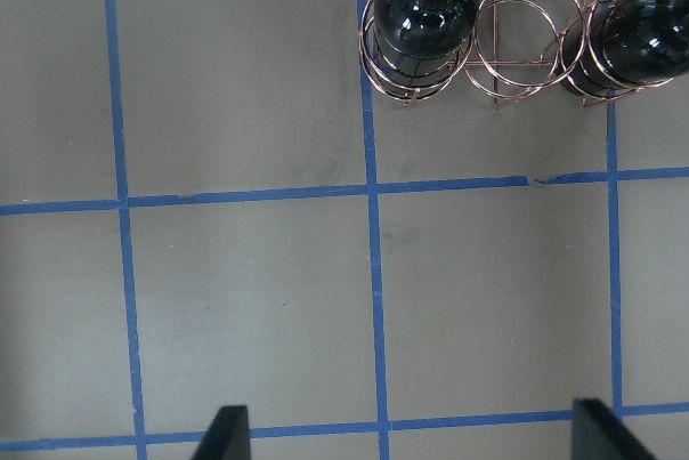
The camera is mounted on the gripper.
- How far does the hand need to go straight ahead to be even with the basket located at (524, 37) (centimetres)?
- Around 37.2 cm
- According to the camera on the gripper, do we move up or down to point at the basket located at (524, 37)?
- Up
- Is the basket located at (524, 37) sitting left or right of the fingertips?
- Right
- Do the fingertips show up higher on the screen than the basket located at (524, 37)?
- No
